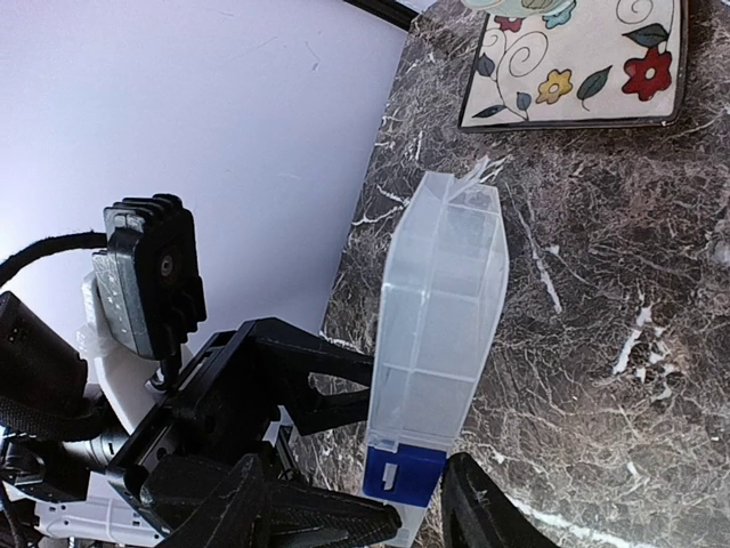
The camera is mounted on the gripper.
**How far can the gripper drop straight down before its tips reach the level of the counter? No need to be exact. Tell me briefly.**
I'd estimate 6 inches.

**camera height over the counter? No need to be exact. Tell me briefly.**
The camera is at 8 inches.

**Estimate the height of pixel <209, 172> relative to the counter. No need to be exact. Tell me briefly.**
Its height is 8 inches.

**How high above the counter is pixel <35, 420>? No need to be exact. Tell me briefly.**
Its height is 10 inches.

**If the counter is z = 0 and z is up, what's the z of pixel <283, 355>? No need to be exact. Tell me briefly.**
It's 6 inches up.

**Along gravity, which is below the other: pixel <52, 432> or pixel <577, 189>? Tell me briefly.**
It's pixel <577, 189>.

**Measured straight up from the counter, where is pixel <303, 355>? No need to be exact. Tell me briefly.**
Its height is 6 inches.

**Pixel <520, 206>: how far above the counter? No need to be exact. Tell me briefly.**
Its height is 0 inches.

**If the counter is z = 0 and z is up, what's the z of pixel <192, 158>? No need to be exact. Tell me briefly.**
It's 9 inches up.

